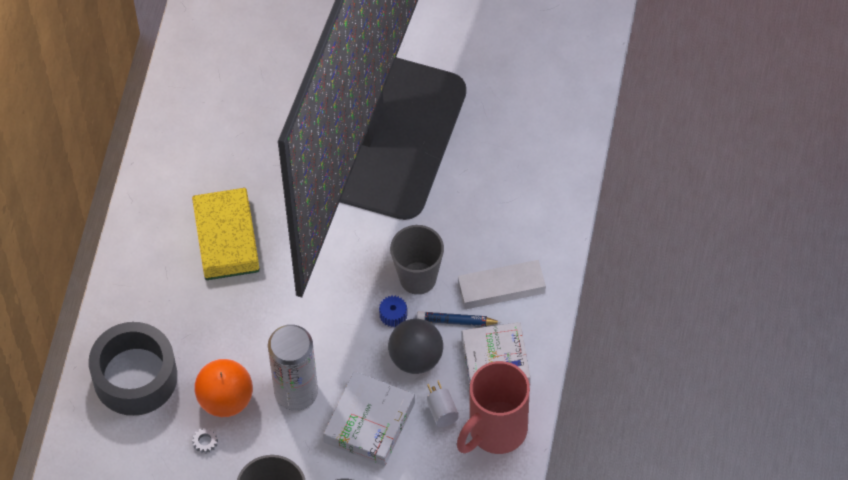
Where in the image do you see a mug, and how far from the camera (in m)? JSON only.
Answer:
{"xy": [497, 409], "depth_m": 3.381}

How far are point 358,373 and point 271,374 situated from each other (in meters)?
0.109

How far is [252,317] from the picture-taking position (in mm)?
3448

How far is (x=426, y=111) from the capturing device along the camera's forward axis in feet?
11.716

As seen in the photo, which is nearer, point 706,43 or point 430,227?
point 430,227

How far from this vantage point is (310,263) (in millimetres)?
3334

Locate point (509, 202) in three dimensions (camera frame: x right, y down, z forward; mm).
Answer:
(107, -47, 3519)

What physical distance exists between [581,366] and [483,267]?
68.2 cm

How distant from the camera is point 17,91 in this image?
371.8 centimetres

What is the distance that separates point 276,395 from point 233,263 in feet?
0.599

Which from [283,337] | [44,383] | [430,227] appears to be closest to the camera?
[283,337]

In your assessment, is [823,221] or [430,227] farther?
[823,221]

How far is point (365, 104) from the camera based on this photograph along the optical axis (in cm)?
339.2

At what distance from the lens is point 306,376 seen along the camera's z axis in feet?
10.872

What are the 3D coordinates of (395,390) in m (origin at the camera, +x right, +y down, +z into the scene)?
(-0.034, 0.180, 3.370)

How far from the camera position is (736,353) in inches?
162.55

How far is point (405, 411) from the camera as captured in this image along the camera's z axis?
335.7cm

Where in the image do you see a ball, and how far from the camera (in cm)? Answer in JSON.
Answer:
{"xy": [415, 346], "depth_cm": 335.6}

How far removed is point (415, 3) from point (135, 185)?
41.8 centimetres
